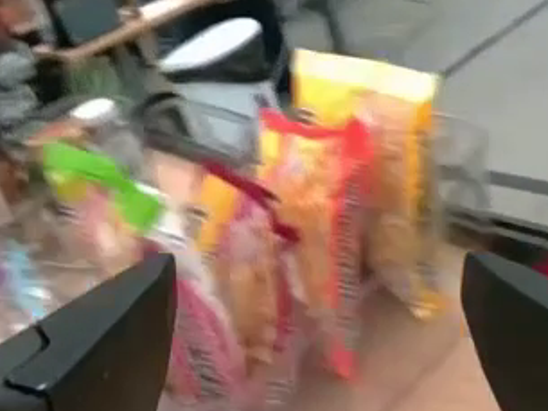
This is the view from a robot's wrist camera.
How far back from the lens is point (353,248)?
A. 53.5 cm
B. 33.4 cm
B
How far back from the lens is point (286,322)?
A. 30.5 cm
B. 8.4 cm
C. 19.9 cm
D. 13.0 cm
A
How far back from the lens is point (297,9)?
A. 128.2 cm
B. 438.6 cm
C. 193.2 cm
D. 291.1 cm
B
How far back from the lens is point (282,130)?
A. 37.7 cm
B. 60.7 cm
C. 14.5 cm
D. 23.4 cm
A
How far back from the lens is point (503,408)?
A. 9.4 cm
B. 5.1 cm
A
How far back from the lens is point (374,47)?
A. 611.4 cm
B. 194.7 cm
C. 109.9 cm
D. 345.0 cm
D
